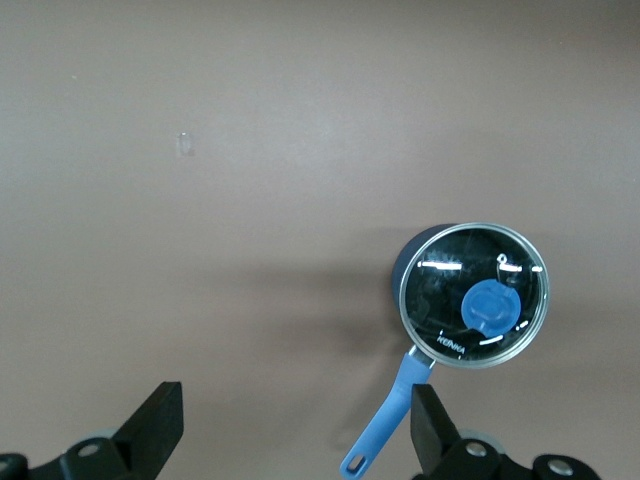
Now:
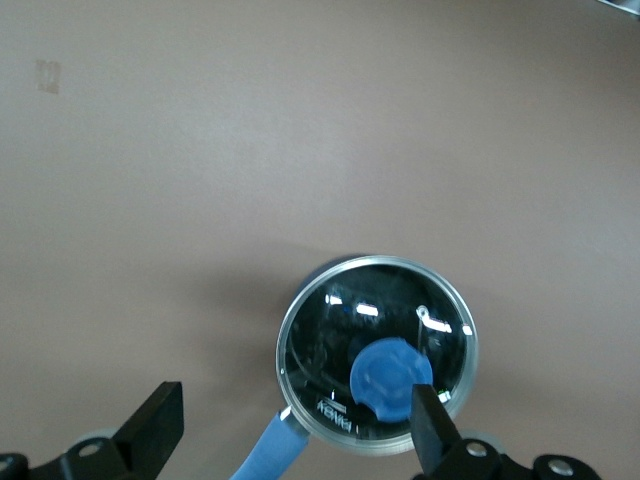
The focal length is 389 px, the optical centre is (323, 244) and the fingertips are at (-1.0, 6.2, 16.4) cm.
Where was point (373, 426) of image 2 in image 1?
[472, 353]
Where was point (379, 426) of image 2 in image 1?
[477, 351]
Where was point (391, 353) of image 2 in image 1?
[487, 290]
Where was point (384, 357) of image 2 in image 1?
[482, 293]
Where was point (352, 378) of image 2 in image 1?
[463, 312]
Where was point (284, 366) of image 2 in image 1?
[407, 315]
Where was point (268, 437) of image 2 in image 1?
[404, 369]
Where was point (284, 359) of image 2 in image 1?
[405, 311]
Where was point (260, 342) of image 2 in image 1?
[376, 306]
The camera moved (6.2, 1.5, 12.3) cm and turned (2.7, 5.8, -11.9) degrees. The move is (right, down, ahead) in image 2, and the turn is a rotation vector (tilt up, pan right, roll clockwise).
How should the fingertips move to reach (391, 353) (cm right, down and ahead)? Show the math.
Match in image 1: (487, 290)
Lens distortion: small
With the camera's turn undone = (487, 290) rotated by (-2.7, -5.8, 11.9) degrees = (429, 335)
Parallax in x = 429 − 391 = 38 px
Pixels from centre = 429 − 323 = 106 px
Depth = (focal length × move right − pixels from centre × move ahead) / parallax = (389 × 6.2 − 106 × 12.3) / 38 = (2411.8 − 1303.8) / 38 = 1108 / 38 = 29.2 cm
Right of the camera = (x − centre x) × depth / focal length = (391 − 323) × 29.2 / 389 = 5.1 cm
Down from the camera = (y − centre y) × depth / focal length = (353 − 244) × 29.2 / 389 = 8.2 cm
Offset = (right, down, depth) − fingertips = (5.1, 8.2, 29.2) − (-1.0, 6.2, 16.4) = (6.1, 2.0, 12.8) cm
Between the fingers? no
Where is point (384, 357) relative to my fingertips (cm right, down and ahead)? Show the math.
Match in image 1: (482, 293)
Lens distortion: small
With the camera's turn undone = (482, 293) rotated by (-2.7, -5.8, 11.9) degrees = (424, 337)
Parallax in x = 424 − 384 = 40 px
Pixels from centre = 424 − 323 = 101 px
Depth = (focal length × move right − pixels from centre × move ahead) / parallax = (389 × 6.2 − 101 × 12.3) / 40 = (2411.8 − 1242.3) / 40 = 1169.5 / 40 = 29.2 cm
Right of the camera = (x − centre x) × depth / focal length = (384 − 323) × 29.2 / 389 = 4.6 cm
Down from the camera = (y − centre y) × depth / focal length = (357 − 244) × 29.2 / 389 = 8.5 cm
Offset = (right, down, depth) − fingertips = (4.6, 8.5, 29.2) − (-1.0, 6.2, 16.4) = (5.6, 2.3, 12.8) cm
Between the fingers? no
